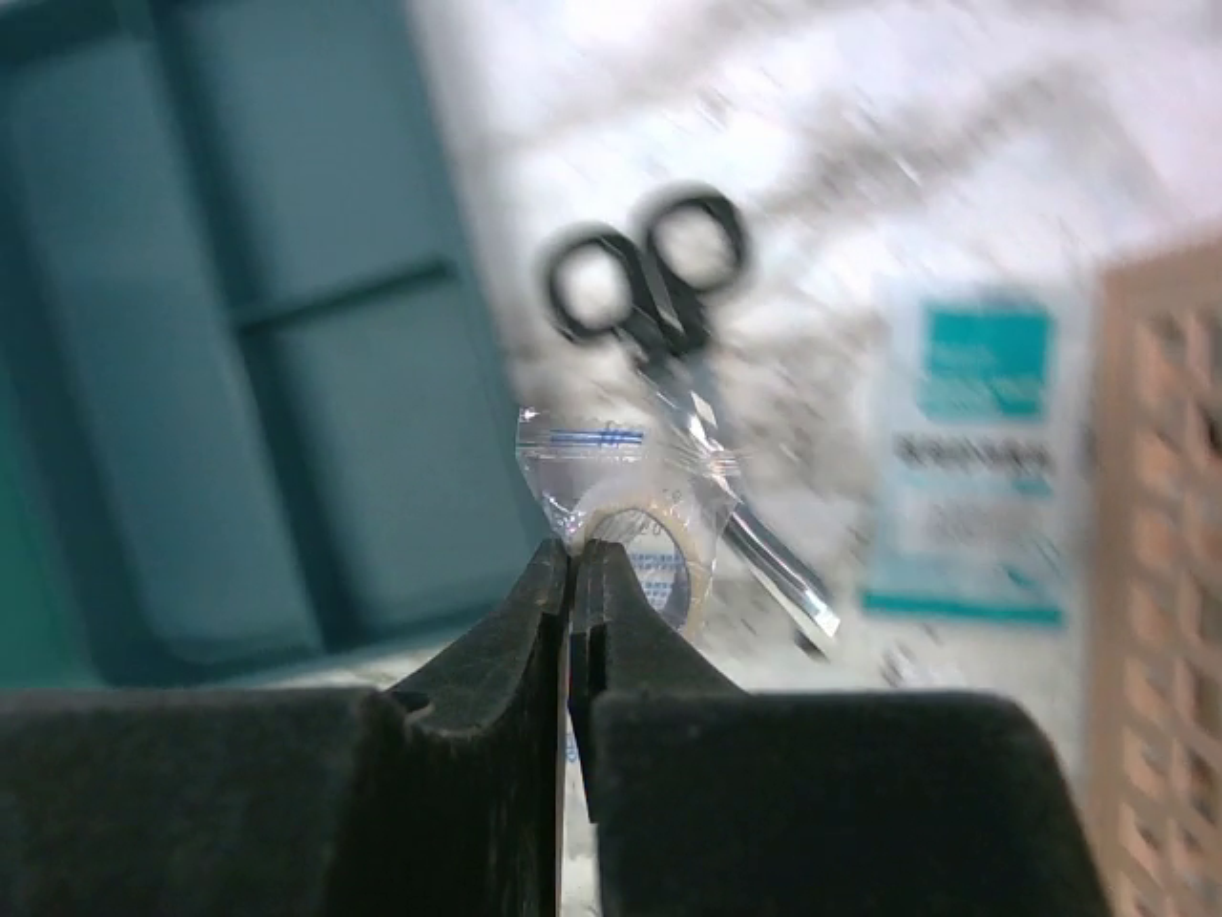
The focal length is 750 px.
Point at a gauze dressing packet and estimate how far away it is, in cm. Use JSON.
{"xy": [982, 411], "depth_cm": 21.8}
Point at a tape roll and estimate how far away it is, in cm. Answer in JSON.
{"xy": [613, 501], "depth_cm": 14.6}
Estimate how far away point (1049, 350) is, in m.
0.21
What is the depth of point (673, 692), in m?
0.08
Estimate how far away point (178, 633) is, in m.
0.26
